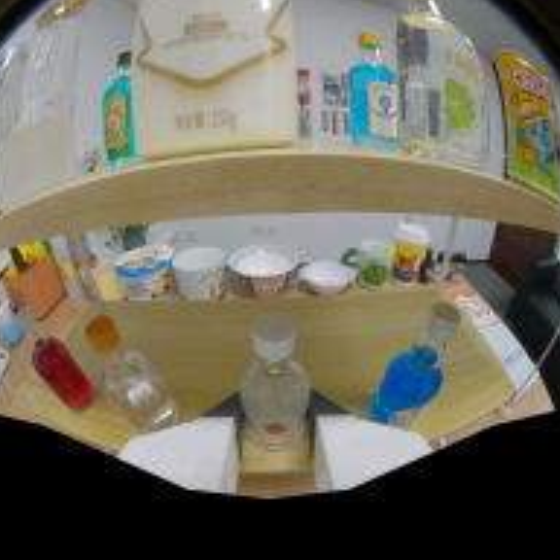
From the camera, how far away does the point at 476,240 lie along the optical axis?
210.4 centimetres

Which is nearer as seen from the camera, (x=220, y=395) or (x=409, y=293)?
(x=220, y=395)

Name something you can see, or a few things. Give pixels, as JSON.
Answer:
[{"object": "clear white-capped bottle", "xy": [272, 386]}]

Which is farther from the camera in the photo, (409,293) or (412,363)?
(409,293)

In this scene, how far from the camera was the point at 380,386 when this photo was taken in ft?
0.485

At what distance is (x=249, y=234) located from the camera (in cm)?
198.0

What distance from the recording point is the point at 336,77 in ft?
4.464

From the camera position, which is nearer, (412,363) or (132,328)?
(412,363)

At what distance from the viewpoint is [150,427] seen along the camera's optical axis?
0.129 meters

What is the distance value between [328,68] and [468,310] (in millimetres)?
1797

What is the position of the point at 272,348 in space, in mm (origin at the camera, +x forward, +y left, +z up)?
(105, 3, -29)

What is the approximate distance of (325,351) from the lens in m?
0.222

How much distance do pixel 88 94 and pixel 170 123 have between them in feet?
5.435

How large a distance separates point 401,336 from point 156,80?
0.872 feet

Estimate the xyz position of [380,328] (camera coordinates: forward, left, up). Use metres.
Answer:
(0.245, -0.103, -0.050)

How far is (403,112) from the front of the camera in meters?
0.067

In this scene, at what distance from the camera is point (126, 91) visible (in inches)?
4.60

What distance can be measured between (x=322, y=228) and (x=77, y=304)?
1.773m
